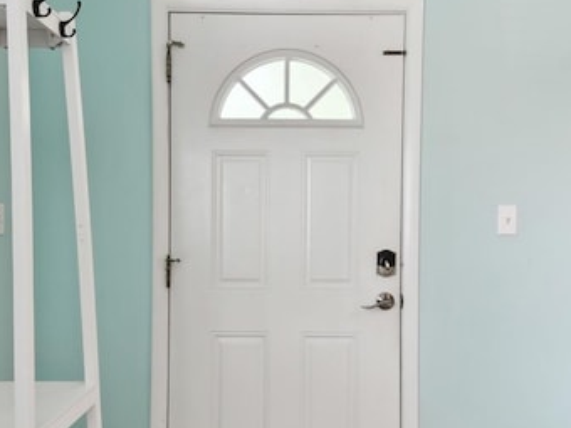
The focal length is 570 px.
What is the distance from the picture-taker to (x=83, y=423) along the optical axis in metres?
2.16

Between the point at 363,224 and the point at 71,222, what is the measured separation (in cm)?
111

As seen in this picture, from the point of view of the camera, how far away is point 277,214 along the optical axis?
216cm

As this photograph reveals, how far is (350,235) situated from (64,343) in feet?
3.79

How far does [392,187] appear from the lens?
2153mm

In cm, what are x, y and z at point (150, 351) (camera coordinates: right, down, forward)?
(-51, 52, 215)

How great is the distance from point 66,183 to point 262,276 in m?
0.83

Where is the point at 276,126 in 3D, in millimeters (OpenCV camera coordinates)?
(-34, -326, 2151)

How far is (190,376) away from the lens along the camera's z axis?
7.05 ft

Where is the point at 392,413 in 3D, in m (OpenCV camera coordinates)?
(0.40, 0.75, 2.14)

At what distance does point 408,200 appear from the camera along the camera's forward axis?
214 centimetres

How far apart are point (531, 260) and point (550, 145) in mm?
441

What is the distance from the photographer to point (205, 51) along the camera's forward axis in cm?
216

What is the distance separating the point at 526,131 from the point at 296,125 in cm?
87

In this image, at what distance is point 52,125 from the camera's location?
7.13 feet

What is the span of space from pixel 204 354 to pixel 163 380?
176 millimetres

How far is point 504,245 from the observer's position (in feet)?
7.06

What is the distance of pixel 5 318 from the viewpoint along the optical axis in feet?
6.78
